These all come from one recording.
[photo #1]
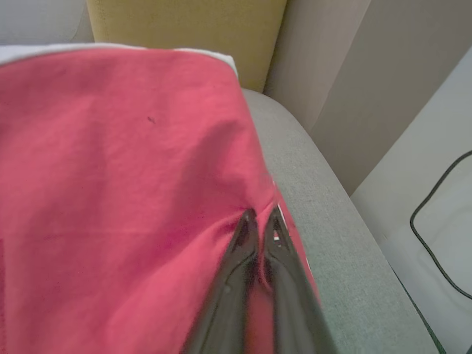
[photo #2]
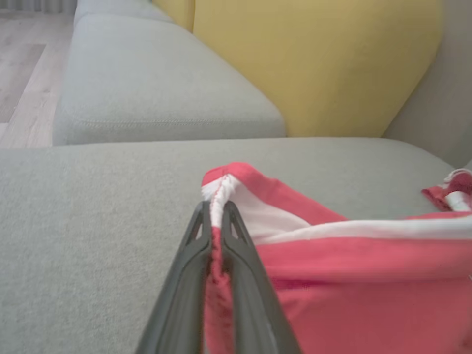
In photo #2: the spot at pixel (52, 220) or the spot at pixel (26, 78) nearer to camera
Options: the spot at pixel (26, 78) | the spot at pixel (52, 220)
the spot at pixel (52, 220)
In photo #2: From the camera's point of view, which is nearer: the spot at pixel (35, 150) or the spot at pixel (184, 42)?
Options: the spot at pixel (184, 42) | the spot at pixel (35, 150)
the spot at pixel (35, 150)
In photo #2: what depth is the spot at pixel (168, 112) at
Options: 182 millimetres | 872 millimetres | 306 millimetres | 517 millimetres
517 millimetres
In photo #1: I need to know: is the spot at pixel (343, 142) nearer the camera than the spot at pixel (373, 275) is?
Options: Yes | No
No
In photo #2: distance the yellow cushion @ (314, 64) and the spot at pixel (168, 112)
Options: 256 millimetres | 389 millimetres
389 millimetres
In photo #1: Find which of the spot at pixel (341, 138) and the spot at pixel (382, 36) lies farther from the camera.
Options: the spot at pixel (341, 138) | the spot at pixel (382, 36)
the spot at pixel (341, 138)
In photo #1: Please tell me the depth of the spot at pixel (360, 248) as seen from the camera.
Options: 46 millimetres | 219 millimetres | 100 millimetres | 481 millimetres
219 millimetres
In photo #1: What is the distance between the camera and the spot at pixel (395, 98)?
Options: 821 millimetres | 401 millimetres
401 millimetres
